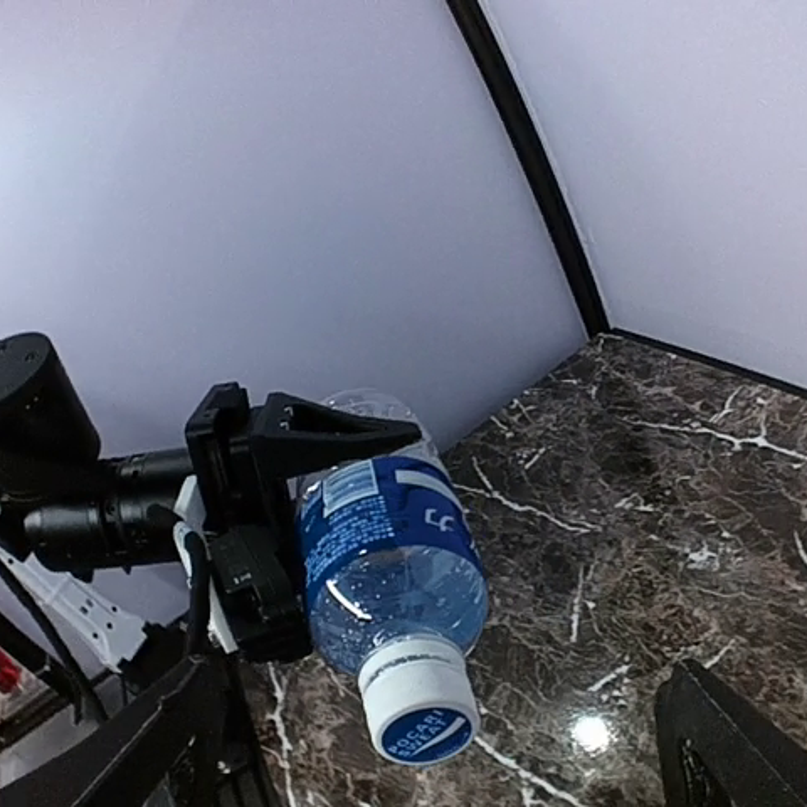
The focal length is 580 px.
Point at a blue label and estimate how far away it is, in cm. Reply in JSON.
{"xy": [385, 503], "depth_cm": 19.8}
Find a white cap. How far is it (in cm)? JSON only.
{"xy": [419, 705], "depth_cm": 13.5}
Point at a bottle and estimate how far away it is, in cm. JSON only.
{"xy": [397, 597], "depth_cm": 17.3}
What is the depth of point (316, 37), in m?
0.606
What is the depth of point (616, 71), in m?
0.564
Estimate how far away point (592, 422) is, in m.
0.715
